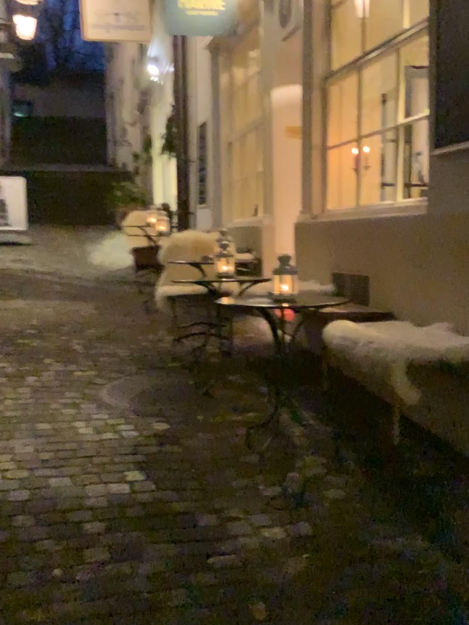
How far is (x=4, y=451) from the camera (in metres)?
3.15

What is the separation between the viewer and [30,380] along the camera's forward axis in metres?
4.21

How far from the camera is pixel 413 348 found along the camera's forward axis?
2987 millimetres

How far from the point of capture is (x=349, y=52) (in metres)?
4.67

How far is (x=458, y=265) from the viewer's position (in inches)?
125

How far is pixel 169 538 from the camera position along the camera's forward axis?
2.50 meters

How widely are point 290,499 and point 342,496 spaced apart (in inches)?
8.3

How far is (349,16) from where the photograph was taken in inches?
183

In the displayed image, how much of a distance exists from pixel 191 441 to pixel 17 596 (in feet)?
4.68

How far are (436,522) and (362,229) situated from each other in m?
2.03

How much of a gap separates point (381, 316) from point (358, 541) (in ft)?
5.68

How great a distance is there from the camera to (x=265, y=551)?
2.45 meters

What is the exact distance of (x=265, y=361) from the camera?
4.76m

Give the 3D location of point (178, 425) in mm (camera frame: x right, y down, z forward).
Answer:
(-297, 600, 3632)

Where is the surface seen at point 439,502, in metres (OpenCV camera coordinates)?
(0.81, 0.75, 2.74)

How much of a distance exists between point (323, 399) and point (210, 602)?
1.93 m

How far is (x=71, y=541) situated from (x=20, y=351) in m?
2.62

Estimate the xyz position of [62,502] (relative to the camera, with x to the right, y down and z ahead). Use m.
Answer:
(-0.68, 0.75, 2.69)
